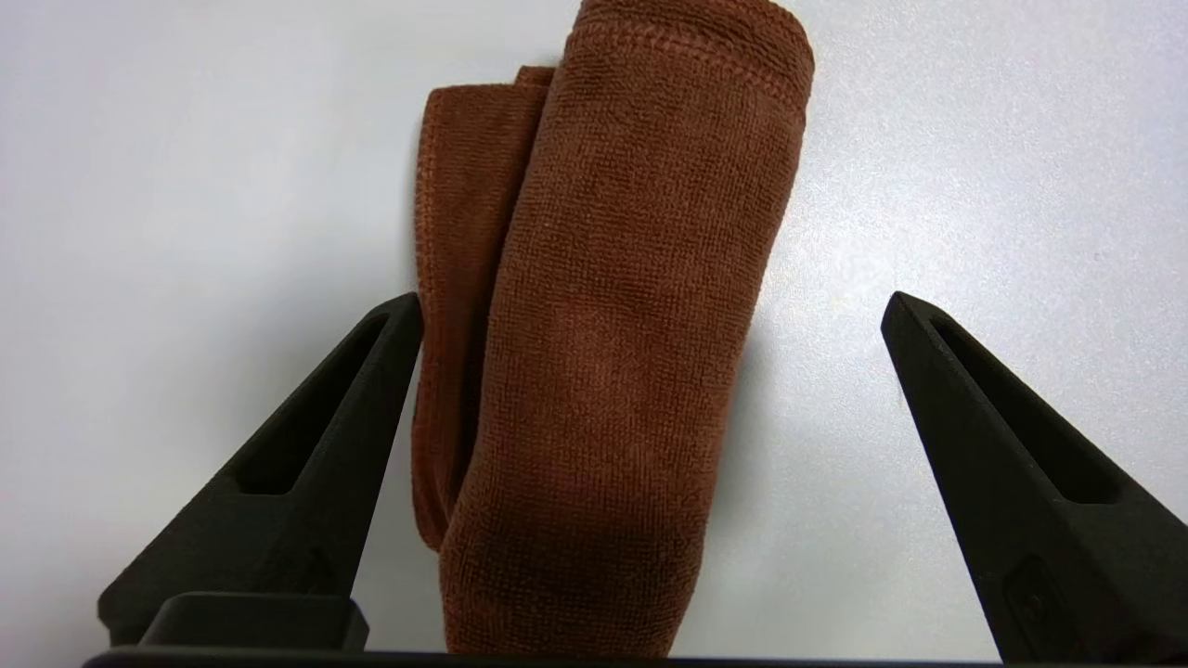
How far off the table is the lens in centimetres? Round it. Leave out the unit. 18
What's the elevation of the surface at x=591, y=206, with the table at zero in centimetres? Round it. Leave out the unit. 5
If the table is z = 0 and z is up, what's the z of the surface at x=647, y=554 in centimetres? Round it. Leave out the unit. 5
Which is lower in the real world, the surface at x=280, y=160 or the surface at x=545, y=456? surface at x=280, y=160
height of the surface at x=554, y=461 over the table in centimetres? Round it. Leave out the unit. 6
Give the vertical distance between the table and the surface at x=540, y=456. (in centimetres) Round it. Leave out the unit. 5
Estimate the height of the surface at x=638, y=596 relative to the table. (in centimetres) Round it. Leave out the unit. 5
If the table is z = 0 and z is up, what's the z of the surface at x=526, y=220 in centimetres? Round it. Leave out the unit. 5
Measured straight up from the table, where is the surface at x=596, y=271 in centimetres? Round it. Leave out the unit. 5
